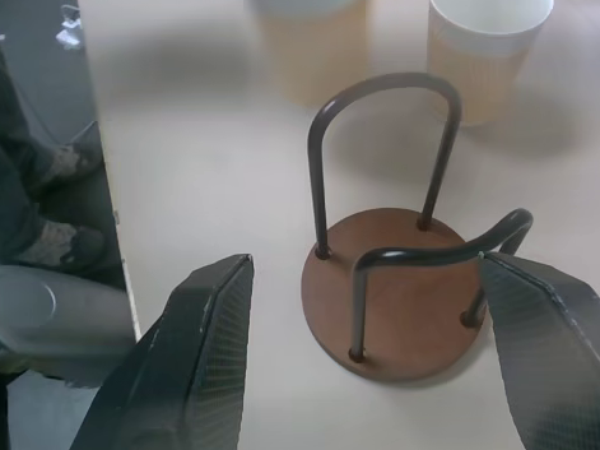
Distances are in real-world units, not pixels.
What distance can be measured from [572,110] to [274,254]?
23.4cm

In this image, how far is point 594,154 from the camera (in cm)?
32.7

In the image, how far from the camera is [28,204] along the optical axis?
972 millimetres

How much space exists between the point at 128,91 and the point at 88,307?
0.722 ft

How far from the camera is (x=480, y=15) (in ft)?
0.999

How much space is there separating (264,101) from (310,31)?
0.269 ft

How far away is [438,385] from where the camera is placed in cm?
25.8

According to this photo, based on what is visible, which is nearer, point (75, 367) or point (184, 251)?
point (184, 251)

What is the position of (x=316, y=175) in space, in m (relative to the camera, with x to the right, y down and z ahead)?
(0.008, -0.023, 0.234)

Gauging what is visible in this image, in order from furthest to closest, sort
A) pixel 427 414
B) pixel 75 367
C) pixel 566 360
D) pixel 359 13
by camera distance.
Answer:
1. pixel 75 367
2. pixel 359 13
3. pixel 427 414
4. pixel 566 360

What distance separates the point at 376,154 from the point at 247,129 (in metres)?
0.094

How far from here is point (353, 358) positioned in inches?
10.33

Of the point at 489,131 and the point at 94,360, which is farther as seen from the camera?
the point at 94,360

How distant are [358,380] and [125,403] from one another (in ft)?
0.714

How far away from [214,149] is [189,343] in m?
0.298

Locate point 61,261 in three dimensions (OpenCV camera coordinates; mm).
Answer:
(-485, 76, 1039)

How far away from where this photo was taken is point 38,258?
39.93 inches

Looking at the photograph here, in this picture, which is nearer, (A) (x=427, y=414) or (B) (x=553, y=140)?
(A) (x=427, y=414)

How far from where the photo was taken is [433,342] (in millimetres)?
266

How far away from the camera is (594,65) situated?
0.366 metres

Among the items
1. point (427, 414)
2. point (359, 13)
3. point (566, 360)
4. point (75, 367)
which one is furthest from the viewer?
point (75, 367)

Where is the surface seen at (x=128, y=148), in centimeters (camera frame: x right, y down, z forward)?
(-12.2, -5.4, 36.2)

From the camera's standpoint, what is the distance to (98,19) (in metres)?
0.441
